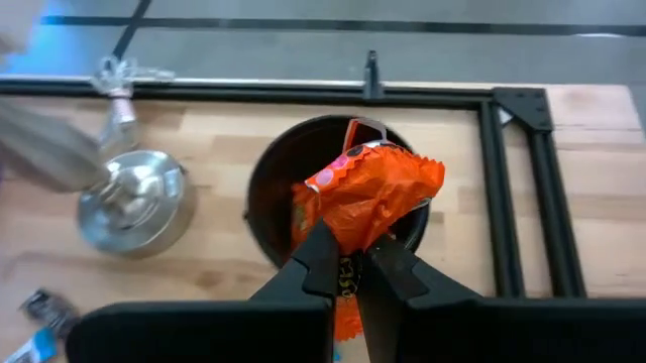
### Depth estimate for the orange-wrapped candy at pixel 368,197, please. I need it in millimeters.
roughly 86 millimeters

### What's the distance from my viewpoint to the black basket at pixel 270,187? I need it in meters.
roughly 0.306 meters

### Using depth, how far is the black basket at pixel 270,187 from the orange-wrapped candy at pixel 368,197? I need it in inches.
roughly 9.0 inches

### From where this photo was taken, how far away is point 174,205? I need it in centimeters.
roughly 36.7 centimeters

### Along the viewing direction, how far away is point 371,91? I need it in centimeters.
roughly 41.7 centimeters

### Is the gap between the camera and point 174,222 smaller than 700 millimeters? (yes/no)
yes

